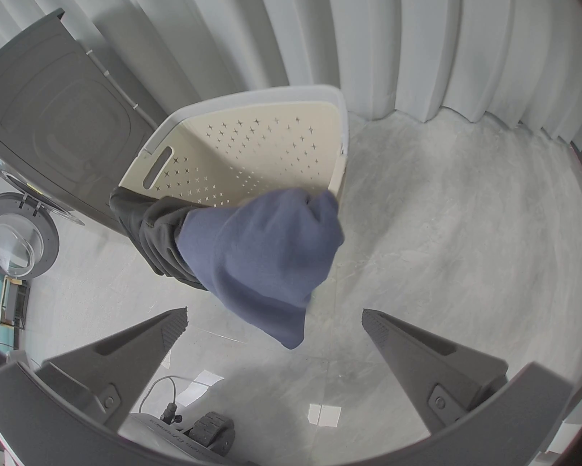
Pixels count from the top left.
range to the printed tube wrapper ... can't see any printed tube wrapper
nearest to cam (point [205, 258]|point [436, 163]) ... point [205, 258]
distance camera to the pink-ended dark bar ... not in this picture
